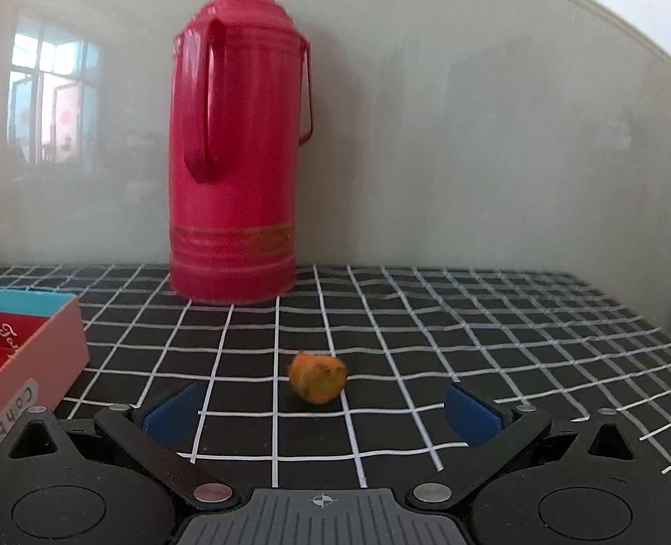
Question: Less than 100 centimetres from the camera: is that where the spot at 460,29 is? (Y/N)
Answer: Y

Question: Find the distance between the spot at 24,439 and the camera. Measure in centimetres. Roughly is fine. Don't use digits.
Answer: six centimetres

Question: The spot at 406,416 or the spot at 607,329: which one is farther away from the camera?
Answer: the spot at 607,329

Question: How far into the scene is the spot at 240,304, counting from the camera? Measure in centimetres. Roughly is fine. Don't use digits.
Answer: thirty-seven centimetres

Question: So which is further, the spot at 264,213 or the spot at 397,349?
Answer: the spot at 264,213

